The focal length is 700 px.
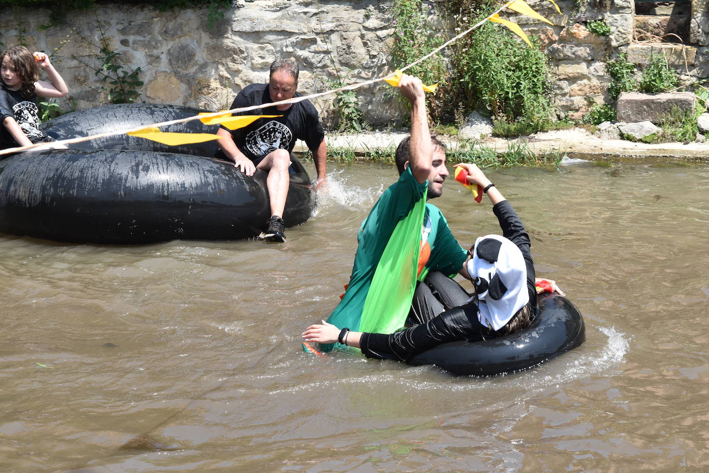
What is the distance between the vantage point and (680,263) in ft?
15.8

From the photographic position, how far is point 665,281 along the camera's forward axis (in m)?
4.50

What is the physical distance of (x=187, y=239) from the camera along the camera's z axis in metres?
5.50

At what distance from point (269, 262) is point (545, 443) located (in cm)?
282

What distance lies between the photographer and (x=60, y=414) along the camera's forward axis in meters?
2.90

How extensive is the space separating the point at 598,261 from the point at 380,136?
14.7ft

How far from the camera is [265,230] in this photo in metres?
5.71

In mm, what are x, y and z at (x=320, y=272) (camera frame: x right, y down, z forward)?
(-239, 253, 4895)

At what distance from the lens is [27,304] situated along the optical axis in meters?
4.09

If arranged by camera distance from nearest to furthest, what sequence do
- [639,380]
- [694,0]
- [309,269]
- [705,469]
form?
1. [705,469]
2. [639,380]
3. [309,269]
4. [694,0]

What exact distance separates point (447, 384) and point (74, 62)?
7.71 meters

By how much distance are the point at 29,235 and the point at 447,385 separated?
3.74 m

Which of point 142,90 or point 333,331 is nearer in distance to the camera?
point 333,331

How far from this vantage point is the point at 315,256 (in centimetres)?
526

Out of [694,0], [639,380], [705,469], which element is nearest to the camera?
[705,469]

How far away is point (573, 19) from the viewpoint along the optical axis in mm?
8969

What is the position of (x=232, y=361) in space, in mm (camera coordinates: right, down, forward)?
(-606, 621, 3510)

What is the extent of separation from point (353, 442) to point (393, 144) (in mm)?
6010

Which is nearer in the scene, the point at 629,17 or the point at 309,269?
the point at 309,269

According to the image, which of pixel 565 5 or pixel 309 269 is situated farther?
pixel 565 5

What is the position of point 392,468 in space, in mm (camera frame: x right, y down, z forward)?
(136, 831, 2527)

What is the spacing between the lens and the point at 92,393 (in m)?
3.11

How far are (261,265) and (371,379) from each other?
194 cm
